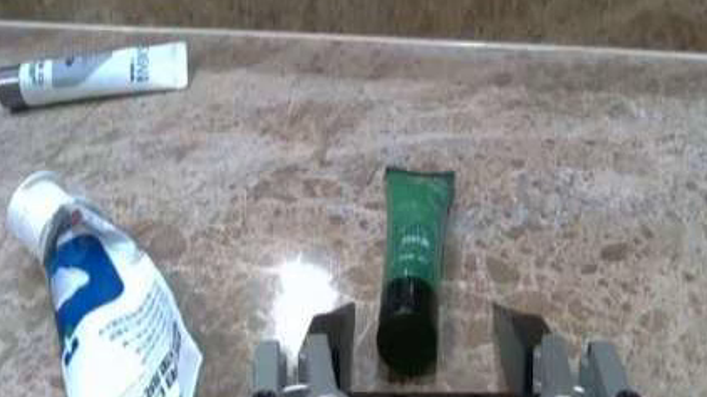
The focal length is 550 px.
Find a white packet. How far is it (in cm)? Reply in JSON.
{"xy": [131, 357], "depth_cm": 20.6}
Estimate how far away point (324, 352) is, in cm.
15.0
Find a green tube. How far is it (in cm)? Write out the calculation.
Position in the image: (418, 195)
Endpoints: (409, 374), (420, 173)
Size in pixels = √((420 - 409)² + (374 - 173)²) = 201 px
Real size ≈ 8.8 cm
Distance = focal length × real size / size in pixels = 550 × 8.8 / 201 = 24.1 cm
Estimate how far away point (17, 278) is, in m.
0.256
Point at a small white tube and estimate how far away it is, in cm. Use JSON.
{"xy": [134, 69], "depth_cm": 36.7}
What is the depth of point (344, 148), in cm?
32.3
